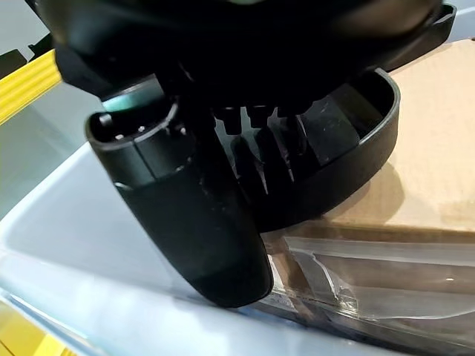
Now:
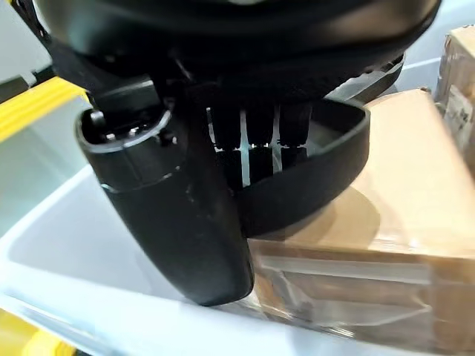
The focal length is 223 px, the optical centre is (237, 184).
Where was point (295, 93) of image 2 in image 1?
on the gripper
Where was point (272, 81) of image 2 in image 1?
on the gripper
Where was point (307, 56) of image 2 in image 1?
on the gripper
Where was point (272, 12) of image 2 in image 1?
on the gripper
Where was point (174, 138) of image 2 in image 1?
on the gripper
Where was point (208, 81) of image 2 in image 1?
on the gripper
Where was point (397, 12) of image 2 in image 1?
on the gripper
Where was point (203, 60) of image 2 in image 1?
on the gripper
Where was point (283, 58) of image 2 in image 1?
on the gripper
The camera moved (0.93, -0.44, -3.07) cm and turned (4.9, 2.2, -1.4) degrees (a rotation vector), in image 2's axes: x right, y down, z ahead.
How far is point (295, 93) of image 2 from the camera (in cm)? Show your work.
In image 1: it moves with the camera, so can't triangulate
Estimated depth ≈ 6.4 cm
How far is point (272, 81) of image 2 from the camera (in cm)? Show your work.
In image 1: it moves with the camera, so can't triangulate
Estimated depth ≈ 5.4 cm
